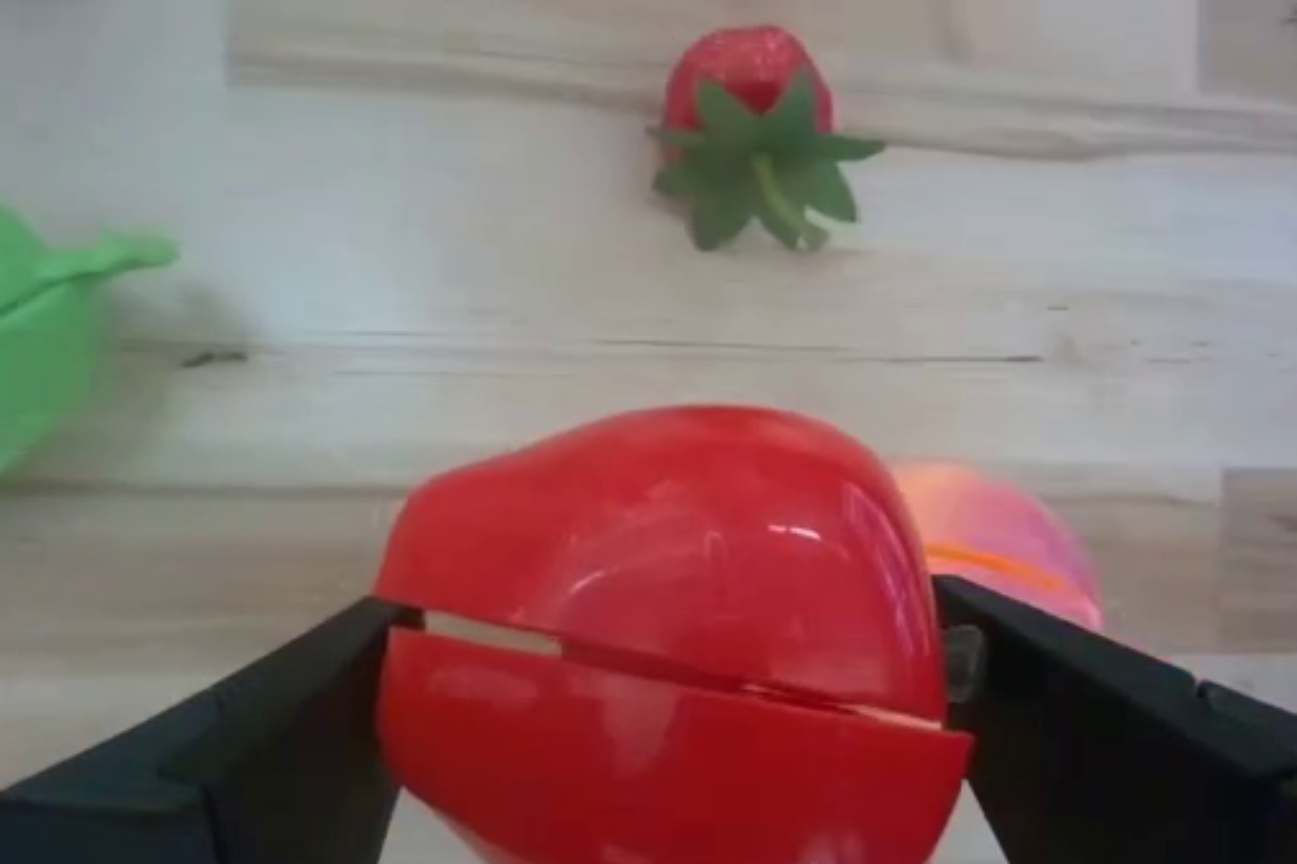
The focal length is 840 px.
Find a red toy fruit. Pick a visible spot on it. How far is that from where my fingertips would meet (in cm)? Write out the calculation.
Where the fingertips would meet: pixel (675, 610), depth ≈ 10.9 cm
Red toy fruit: pixel (698, 770), depth ≈ 7.4 cm
Forward = object depth − fingertip depth = 7.4 − 10.9 = -3.5 cm
Right of the fingertips ≈ -0.1 cm
Down from the fingertips ≈ 0.8 cm
Total distance = √(forward² + right² + down²) = √((-3.5)² + (-0.1)² + 0.8²) = 3.6 cm
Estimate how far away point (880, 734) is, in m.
0.07
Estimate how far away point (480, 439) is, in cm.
16.4
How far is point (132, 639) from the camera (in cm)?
15.2
